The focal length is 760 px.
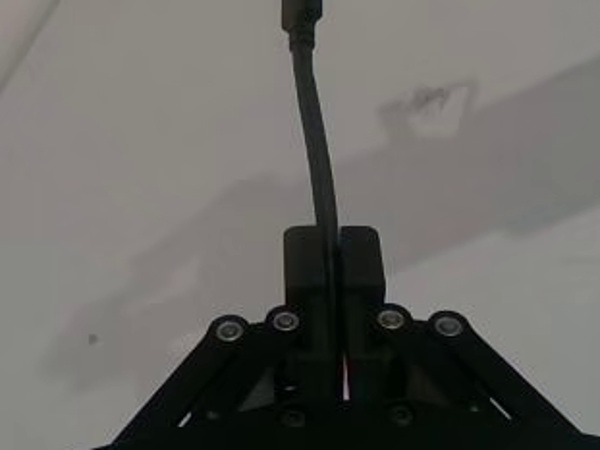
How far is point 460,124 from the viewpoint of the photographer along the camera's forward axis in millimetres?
333

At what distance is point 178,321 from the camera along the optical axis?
315 mm

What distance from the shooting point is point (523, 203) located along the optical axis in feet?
0.978

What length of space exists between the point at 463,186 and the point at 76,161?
211 millimetres

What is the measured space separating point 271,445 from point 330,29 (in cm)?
30.8

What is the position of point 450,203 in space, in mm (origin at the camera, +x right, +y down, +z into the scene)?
(61, -9, 308)

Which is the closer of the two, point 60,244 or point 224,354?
point 224,354

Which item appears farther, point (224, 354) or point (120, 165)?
point (120, 165)

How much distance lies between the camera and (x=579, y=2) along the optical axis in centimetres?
35.9

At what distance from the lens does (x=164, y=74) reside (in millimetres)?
425

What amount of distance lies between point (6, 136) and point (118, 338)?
0.199 meters

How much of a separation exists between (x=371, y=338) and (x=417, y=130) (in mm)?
192

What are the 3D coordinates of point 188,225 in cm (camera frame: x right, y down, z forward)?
(-5.1, -0.1, 34.7)

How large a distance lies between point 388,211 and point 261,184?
0.065m

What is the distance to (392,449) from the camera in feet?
0.400

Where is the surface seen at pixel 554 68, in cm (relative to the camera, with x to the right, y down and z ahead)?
(11.5, -7.1, 33.8)

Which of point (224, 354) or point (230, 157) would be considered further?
point (230, 157)

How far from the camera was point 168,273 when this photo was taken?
332 mm

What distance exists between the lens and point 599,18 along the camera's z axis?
1.148 feet

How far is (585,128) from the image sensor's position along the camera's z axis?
12.31 inches

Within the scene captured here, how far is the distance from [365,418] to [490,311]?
0.158 metres
